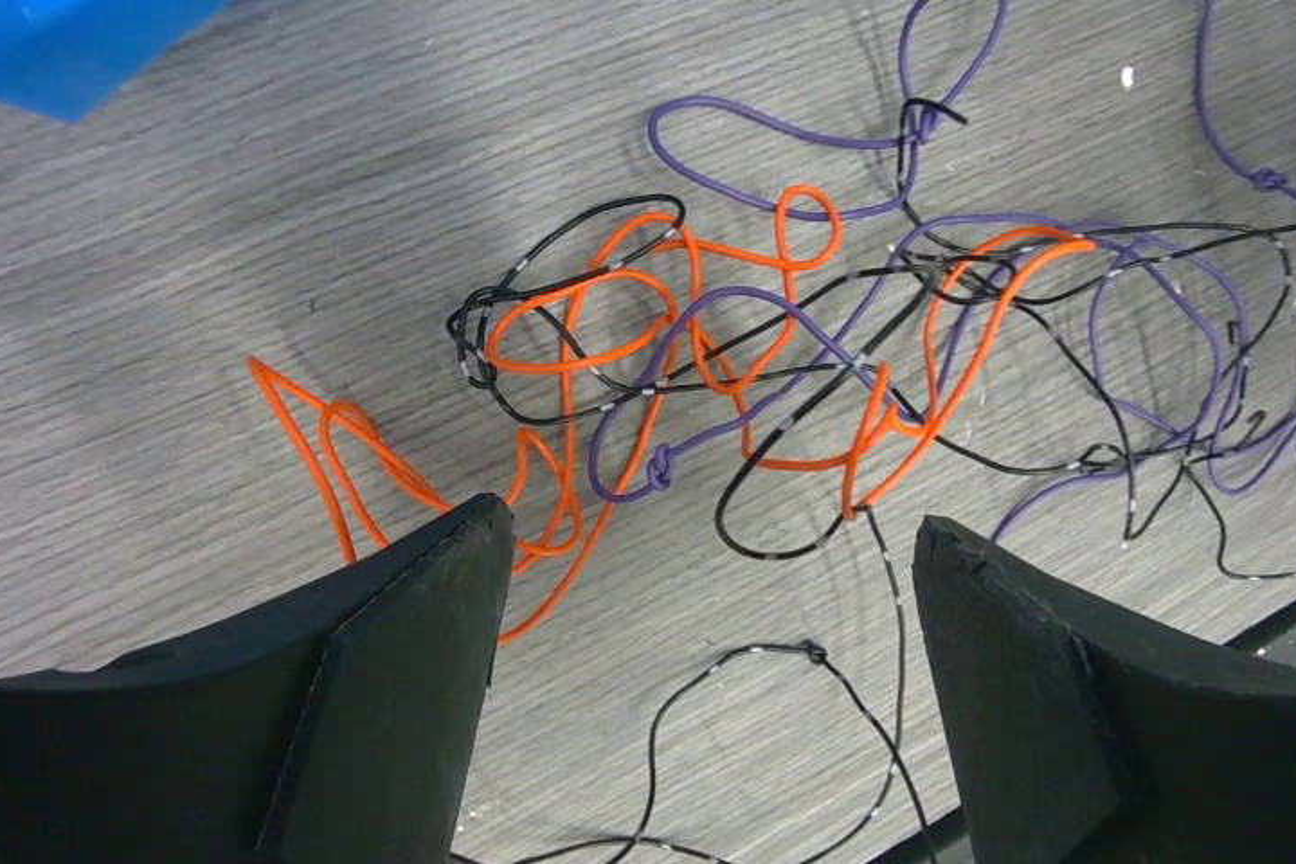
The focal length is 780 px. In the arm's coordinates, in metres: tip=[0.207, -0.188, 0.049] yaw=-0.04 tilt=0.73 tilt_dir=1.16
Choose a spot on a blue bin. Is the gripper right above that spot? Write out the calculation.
Blue bin: pixel (56, 53)
Spot straight below the gripper: (663, 481)
Offset right in the picture ≈ -0.090 m
Offset up in the picture ≈ 0.075 m
Picture right, in the arm's axes = (cos(yaw), sin(yaw)) = (cos(-0.04), sin(-0.04)) = (0.999, -0.040)
Picture up, in the arm's axes = (-sin(yaw), cos(yaw)) = (0.040, 0.999)
Move = offset right × picture right + offset up × picture up = -0.090 × (0.999, -0.040) + 0.075 × (0.040, 0.999) = (-0.087, 0.079) m
Target = tip + move = (0.207, -0.188) + (-0.087, 0.079) = (0.120, -0.109) m
Length of the move = √((-0.087)² + 0.079²) = 0.118 m
Lined up (within 0.02 m)? 0.118 ≥ 0.02, so no
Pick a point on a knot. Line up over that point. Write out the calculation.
Knot: pixel (1269, 180)
Spot straight below the gripper: (663, 481)
Offset right in the picture ≈ 0.182 m
Offset up in the picture ≈ 0.075 m
Picture right, in the arm's axes = (cos(yaw), sin(yaw)) = (cos(-0.04), sin(-0.04)) = (0.999, -0.040)
Picture up, in the arm's axes = (-sin(yaw), cos(yaw)) = (0.040, 0.999)
Move = offset right × picture right + offset up × picture up = 0.182 × (0.999, -0.040) + 0.075 × (0.040, 0.999) = (0.185, 0.068) m
Target = tip + move = (0.207, -0.188) + (0.185, 0.068) = (0.392, -0.120) m
Length of the move = √(0.185² + 0.068²) = 0.197 m
Lined up before the move (within 0.02 m)? 0.197 ≥ 0.02, so no
